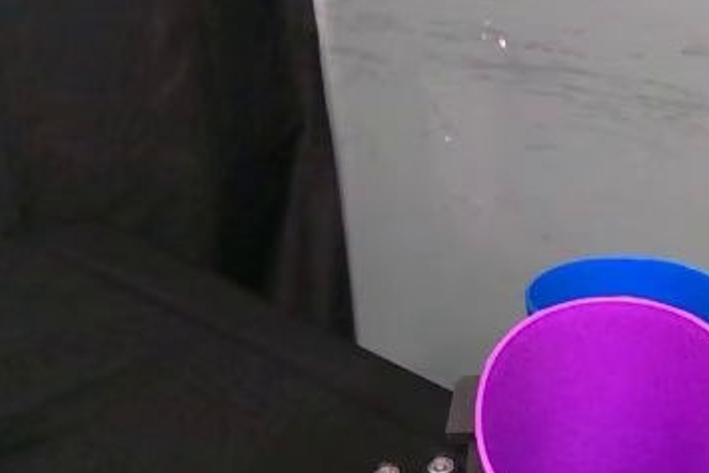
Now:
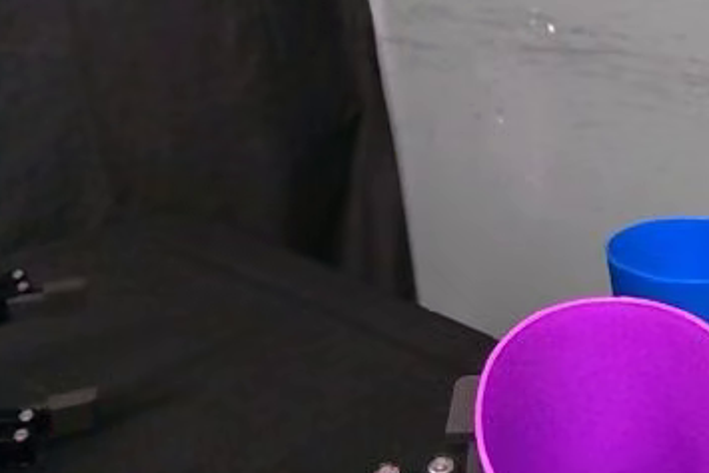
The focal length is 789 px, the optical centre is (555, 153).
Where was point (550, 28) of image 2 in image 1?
[502, 43]
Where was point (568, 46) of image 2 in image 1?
[520, 63]
